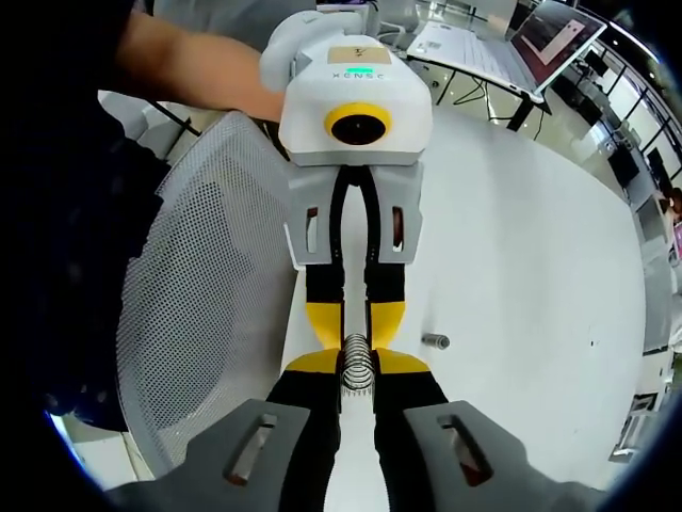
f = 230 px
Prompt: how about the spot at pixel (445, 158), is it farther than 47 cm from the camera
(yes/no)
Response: no

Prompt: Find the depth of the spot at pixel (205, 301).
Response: Approximately 20.5 cm.

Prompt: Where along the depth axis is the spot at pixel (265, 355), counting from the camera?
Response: 28.8 cm.

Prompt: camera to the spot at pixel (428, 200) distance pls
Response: It's 32.0 cm away.

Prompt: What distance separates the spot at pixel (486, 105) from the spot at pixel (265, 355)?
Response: Roughly 242.6 cm.

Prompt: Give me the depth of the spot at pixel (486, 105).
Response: I'd estimate 150.7 cm.

